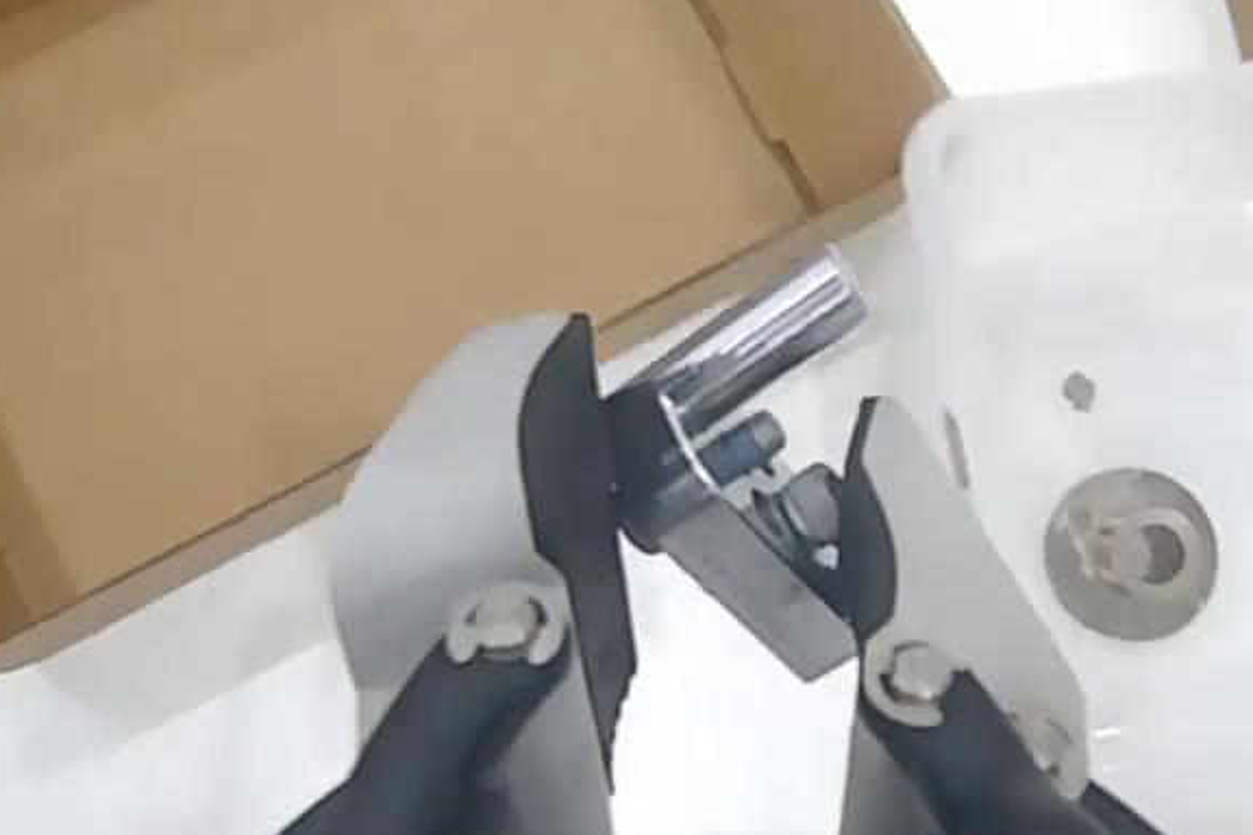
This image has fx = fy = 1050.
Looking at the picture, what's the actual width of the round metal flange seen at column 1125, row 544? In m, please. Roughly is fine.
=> I'd say 0.06 meters.
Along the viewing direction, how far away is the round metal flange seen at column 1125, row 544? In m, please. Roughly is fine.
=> 0.33 meters from the camera.
